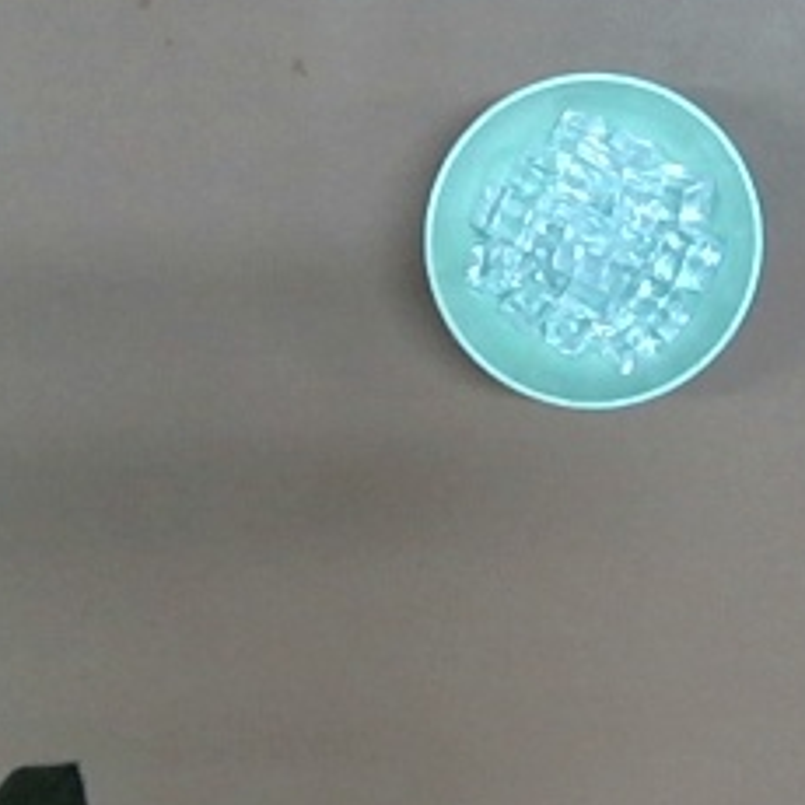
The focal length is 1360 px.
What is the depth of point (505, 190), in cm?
56.3
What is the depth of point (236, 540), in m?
0.611
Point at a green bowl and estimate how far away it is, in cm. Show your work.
Position in the image: (512, 127)
Edge pixels: (425, 241), (761, 241)
Size in pixels = 761 - 425 = 336 px
True size ≈ 13.6 cm
Distance = focal length × true size / size in pixels = 1360 × 13.6 / 336 = 55.0 cm
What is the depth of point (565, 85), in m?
0.534
